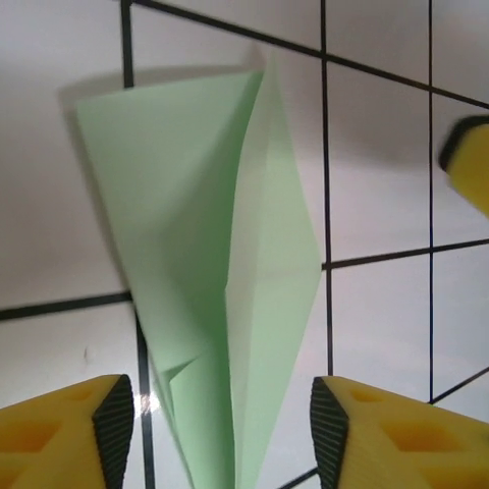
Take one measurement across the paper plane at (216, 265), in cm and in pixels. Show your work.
True size ≈ 15.9 cm
Opposite edges: (172, 83), (264, 457)
Apparent size = √((264 - 172)² + (457 - 83)²) = 385 px
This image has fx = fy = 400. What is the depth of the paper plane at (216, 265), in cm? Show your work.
Distance = focal length · true size / apparent size = 400 · 15.9 / 385 = 16.5 cm
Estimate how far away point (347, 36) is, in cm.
19.9
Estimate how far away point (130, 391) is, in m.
0.093
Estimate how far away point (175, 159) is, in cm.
14.5
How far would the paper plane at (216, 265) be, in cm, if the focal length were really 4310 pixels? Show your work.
Distance = focal length · true size / apparent size = 4310 · 15.9 / 385 = 178.0 cm
